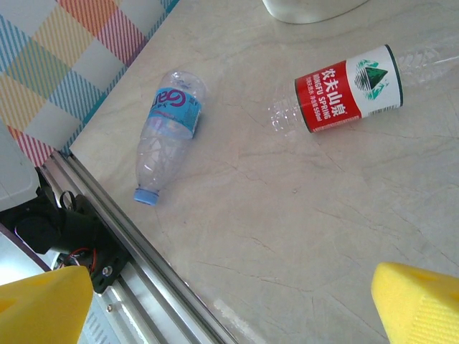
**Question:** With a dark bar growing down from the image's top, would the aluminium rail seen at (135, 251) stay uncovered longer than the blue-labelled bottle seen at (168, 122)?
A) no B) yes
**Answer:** B) yes

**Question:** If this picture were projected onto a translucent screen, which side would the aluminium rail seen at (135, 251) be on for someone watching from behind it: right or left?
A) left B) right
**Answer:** B) right

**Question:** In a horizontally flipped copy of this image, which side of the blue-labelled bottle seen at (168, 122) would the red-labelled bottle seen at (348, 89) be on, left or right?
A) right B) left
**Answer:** B) left

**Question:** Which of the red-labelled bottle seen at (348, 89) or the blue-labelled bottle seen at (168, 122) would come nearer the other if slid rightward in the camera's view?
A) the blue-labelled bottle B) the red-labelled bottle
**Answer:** A) the blue-labelled bottle

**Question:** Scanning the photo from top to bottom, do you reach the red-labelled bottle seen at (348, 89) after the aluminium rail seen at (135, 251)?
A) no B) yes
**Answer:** A) no

